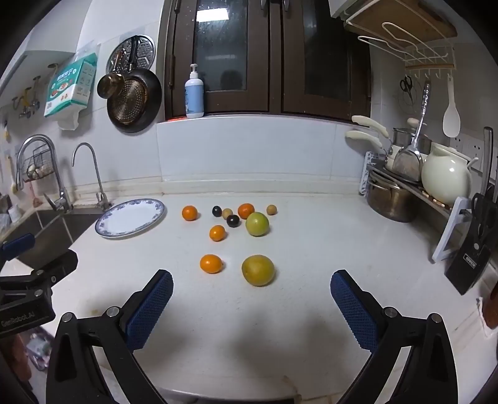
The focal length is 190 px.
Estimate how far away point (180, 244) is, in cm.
38.5
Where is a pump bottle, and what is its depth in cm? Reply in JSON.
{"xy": [194, 93], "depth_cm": 49.5}
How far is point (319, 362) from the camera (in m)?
0.172
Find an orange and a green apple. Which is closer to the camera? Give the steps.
Orange: pixel (211, 263), depth ≈ 30.6 cm
Green apple: pixel (257, 224), depth ≈ 39.6 cm
Comparison: 30.6 < 39.6
Closer: orange
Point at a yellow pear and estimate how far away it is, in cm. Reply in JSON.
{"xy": [257, 269], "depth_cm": 27.3}
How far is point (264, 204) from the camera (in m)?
0.559
